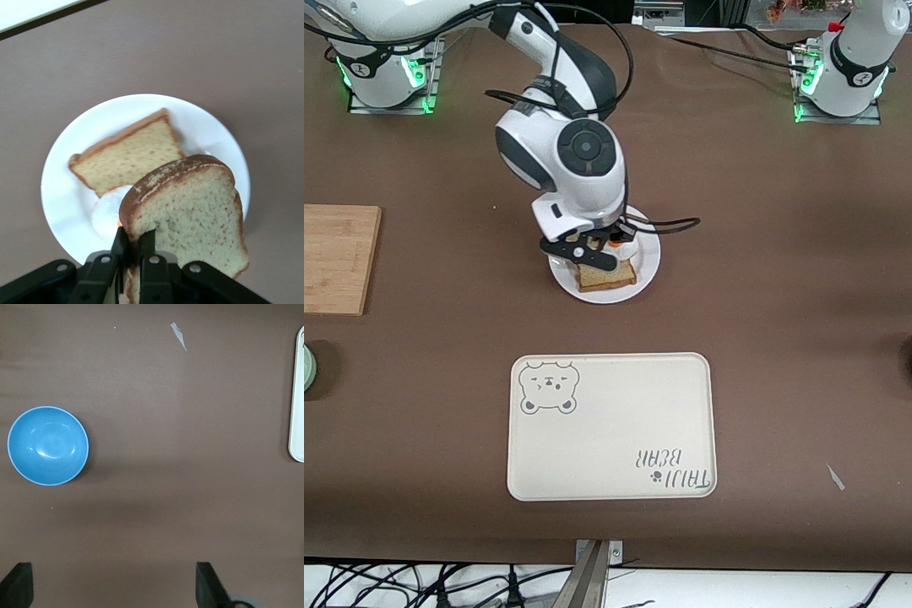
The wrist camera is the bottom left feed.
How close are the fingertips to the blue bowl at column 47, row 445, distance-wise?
38.0 centimetres
